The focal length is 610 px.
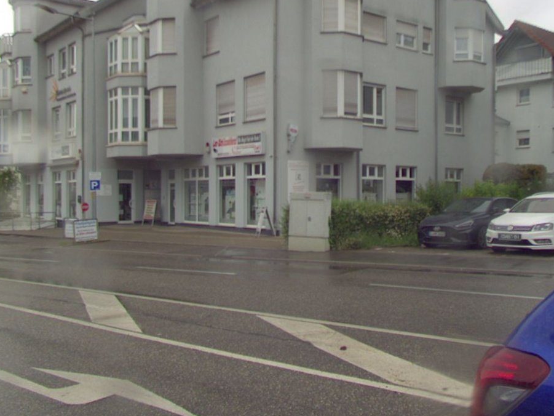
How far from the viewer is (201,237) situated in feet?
77.3

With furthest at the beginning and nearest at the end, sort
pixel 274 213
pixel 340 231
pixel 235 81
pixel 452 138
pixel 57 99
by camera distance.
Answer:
1. pixel 57 99
2. pixel 452 138
3. pixel 235 81
4. pixel 274 213
5. pixel 340 231

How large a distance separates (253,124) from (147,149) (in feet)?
20.5

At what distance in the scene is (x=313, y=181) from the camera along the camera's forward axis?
22913 millimetres

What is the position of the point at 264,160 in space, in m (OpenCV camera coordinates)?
(-0.48, -1.71, 22.66)

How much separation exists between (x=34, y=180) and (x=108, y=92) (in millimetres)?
9587

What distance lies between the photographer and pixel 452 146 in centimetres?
2817

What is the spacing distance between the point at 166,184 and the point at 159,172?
1058 millimetres

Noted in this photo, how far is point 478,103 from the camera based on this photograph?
29376 millimetres

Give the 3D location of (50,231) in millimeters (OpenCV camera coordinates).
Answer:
(-11207, 1135, 30184)

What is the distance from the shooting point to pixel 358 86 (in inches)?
893

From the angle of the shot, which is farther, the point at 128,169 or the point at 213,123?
the point at 128,169

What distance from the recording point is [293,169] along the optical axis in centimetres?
2234

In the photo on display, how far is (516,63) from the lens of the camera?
39290 millimetres

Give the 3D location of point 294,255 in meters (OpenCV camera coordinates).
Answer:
(0.47, 1.24, 16.45)

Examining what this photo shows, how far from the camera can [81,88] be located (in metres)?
28.7

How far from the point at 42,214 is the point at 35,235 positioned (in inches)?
258

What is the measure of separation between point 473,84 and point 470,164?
3.85 m

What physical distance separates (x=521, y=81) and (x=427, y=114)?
1561 cm

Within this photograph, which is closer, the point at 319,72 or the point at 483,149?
the point at 319,72

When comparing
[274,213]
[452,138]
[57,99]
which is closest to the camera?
[274,213]

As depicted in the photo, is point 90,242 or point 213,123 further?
point 213,123

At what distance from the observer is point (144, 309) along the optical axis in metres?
29.8
